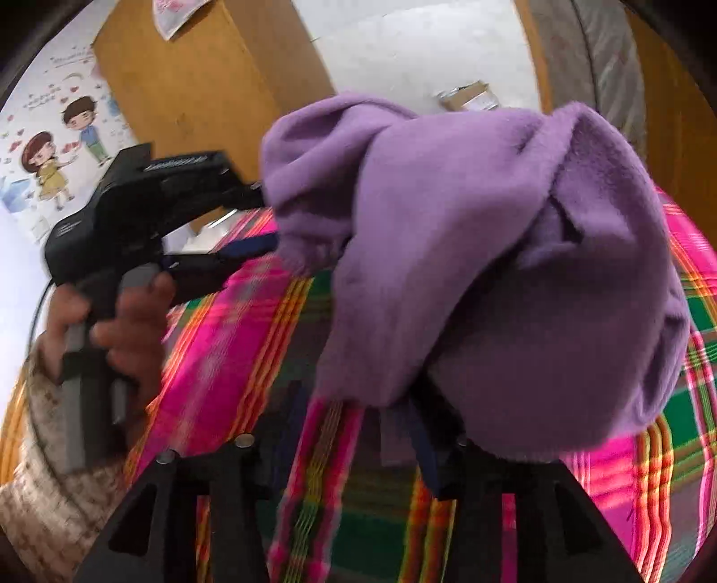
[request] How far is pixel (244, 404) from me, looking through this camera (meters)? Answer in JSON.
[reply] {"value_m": 0.207}
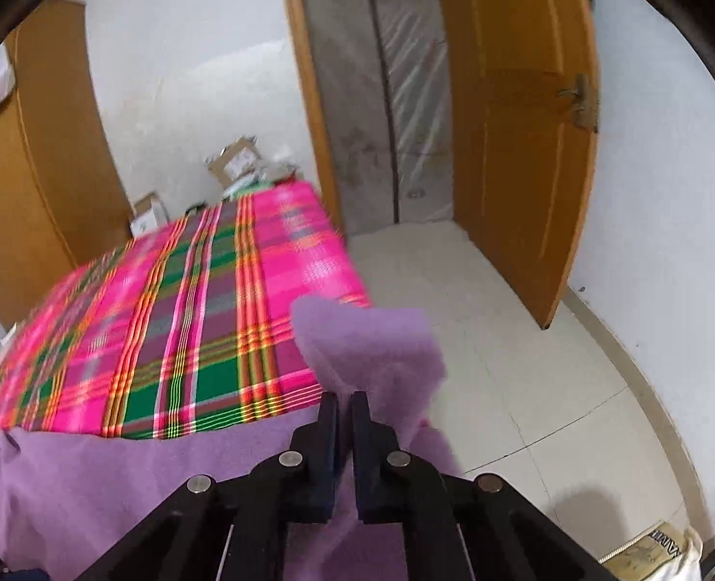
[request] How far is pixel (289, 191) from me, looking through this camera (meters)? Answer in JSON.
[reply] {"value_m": 0.534}
